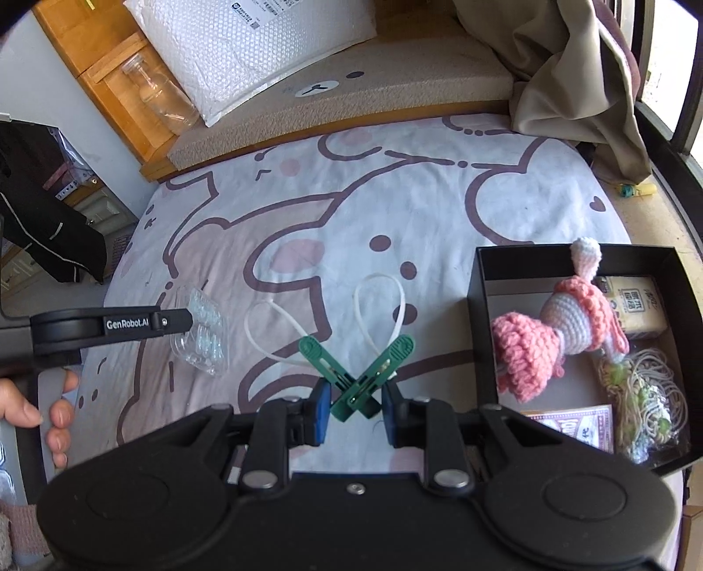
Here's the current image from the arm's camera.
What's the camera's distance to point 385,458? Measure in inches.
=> Depth: 8.9 inches.
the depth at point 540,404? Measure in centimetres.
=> The depth is 21.5 centimetres.
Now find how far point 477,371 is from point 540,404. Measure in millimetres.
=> Around 59 millimetres, point to point.
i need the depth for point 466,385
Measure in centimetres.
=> Around 23.7 centimetres.
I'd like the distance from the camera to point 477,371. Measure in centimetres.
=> About 22.8 centimetres.
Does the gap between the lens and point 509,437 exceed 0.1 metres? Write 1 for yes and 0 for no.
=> 0
